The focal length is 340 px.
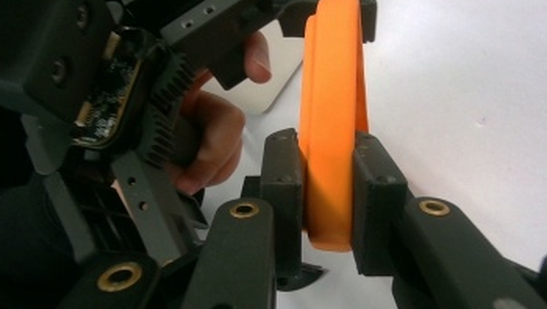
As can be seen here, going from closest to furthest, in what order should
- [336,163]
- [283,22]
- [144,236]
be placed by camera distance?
[336,163] < [144,236] < [283,22]

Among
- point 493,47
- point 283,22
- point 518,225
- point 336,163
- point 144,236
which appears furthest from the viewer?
point 493,47

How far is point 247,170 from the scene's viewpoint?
0.346 m

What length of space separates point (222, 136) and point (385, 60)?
0.528 ft

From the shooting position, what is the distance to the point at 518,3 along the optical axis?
213 millimetres

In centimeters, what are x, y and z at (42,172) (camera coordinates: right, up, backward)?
(-8.4, -0.7, -12.9)

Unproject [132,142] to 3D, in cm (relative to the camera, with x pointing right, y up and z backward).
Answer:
(-5.2, 0.4, -13.0)

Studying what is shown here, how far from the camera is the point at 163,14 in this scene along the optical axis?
15.6cm

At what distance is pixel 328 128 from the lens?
0.079 m

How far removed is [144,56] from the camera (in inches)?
5.10

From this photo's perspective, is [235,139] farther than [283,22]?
Yes

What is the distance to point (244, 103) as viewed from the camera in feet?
1.089

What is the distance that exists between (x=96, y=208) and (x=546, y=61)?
0.246 meters

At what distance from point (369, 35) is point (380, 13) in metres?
0.174

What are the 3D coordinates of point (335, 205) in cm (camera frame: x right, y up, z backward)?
(1.4, -1.2, -7.7)

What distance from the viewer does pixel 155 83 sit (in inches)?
5.37

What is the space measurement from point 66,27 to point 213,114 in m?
0.081

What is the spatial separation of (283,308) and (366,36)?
0.217 meters

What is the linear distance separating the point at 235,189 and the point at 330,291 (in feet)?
0.492

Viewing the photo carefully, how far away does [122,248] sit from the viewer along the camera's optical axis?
12.1 cm

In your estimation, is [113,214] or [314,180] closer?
[314,180]

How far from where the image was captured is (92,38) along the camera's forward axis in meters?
0.127
